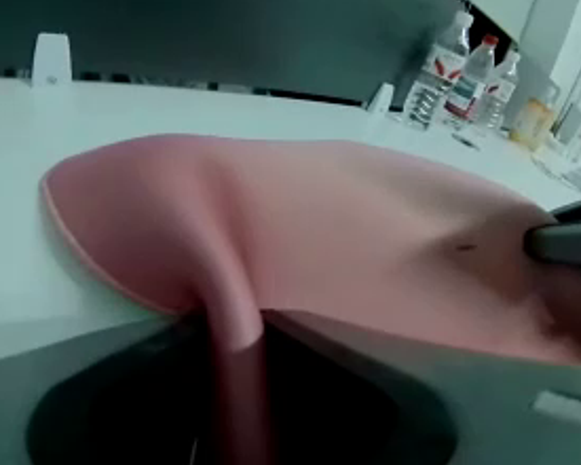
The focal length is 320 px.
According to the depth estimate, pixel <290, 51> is 396 mm from the camera.
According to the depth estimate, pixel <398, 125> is 561 mm from the camera.
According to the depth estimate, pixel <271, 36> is 364 mm from the camera.
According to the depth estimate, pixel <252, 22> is 335 mm from the camera.
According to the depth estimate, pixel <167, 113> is 302 mm from the camera.
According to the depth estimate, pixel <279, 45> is 381 mm from the camera.
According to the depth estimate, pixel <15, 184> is 160 mm from the camera.
